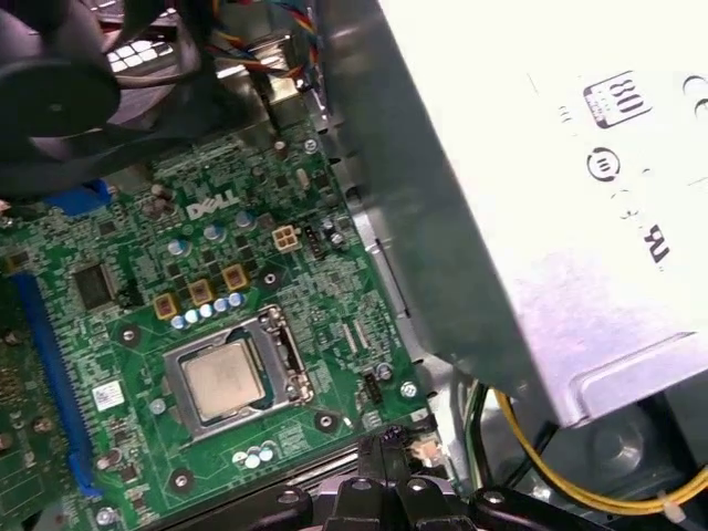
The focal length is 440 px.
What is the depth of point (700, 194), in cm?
8.0
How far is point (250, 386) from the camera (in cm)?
20.9
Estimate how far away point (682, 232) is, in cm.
7.9
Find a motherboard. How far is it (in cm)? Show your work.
Pixel: (202, 342)
Endpoints: (109, 190), (224, 493)
Apparent size = √((224 - 109)² + (493 - 190)²) = 324 px
Real size ≈ 16.1 cm
Depth = focal length · real size / apparent size = 440 · 16.1 / 324 = 21.9 cm
